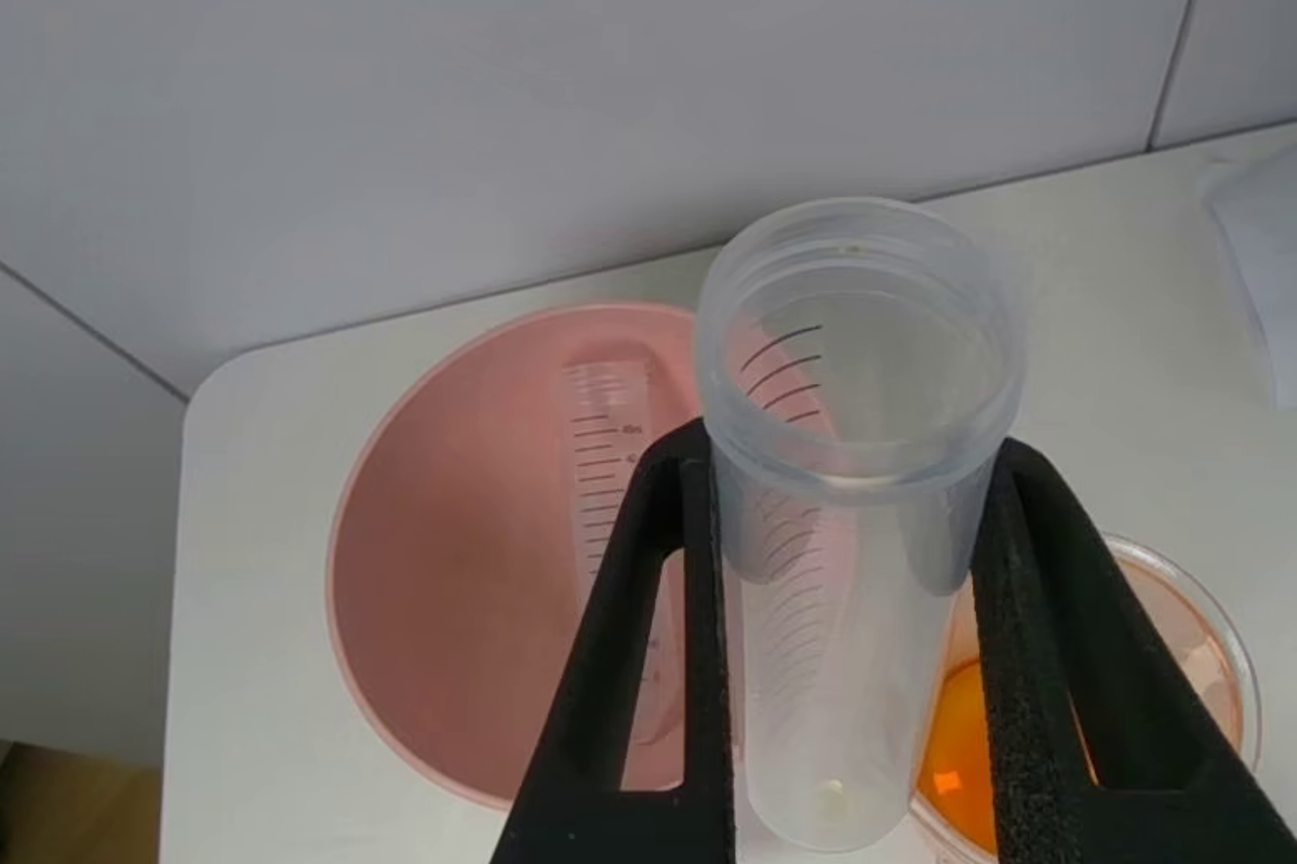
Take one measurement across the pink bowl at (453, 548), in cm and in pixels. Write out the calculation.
Physical span ≈ 13.8 cm
Opposite edges: (383, 738), (590, 304)
Span in the image = sqrt((590 - 383)^2 + (738 - 304)^2) = 481 px
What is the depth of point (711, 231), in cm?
41.0
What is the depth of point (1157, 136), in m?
0.40
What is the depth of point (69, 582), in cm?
60.5
